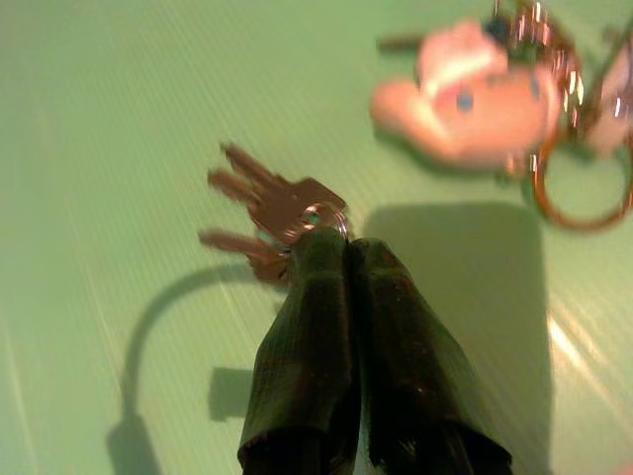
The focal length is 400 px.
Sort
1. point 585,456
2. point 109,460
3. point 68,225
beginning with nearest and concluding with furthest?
point 585,456, point 109,460, point 68,225

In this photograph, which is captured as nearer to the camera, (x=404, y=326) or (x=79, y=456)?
(x=404, y=326)

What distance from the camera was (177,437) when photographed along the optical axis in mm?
129

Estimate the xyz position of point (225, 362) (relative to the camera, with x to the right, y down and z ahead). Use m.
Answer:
(-0.029, 0.042, 0.130)

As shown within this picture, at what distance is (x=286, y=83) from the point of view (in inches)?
5.91

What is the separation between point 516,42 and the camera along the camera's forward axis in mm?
112

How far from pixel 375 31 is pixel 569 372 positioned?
4.95 inches

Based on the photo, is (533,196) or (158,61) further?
(158,61)

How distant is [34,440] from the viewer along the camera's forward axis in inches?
5.65

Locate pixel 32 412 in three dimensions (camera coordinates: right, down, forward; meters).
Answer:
(-0.104, 0.066, 0.147)

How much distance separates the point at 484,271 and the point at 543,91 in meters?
0.05

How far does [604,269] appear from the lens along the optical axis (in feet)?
0.36

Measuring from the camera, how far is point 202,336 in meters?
0.13

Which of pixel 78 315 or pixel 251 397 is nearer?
pixel 251 397

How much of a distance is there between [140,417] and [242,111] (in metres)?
0.12

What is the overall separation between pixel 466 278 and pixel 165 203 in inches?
4.35

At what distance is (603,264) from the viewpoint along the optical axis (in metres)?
0.11

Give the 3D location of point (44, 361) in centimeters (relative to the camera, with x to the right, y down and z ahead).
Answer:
(-10.3, 4.8, 15.0)

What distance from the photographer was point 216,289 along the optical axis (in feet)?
0.45

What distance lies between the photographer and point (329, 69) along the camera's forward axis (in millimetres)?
146

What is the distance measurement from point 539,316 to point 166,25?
0.588ft

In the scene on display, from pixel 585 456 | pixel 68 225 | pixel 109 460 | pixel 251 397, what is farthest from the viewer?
pixel 68 225

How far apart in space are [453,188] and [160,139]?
0.374 feet
